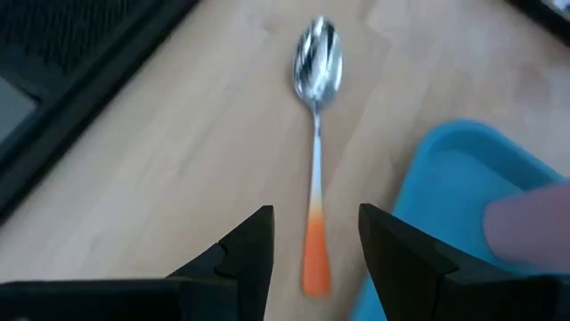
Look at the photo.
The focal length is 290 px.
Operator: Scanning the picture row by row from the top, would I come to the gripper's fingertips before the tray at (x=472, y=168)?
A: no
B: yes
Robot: A
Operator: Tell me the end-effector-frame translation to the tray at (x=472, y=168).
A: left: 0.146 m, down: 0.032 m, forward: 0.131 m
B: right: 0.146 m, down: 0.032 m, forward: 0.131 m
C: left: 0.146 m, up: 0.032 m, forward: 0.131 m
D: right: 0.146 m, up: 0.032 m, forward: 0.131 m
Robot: B
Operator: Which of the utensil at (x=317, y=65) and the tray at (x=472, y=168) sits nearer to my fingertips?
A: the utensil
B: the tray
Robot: A
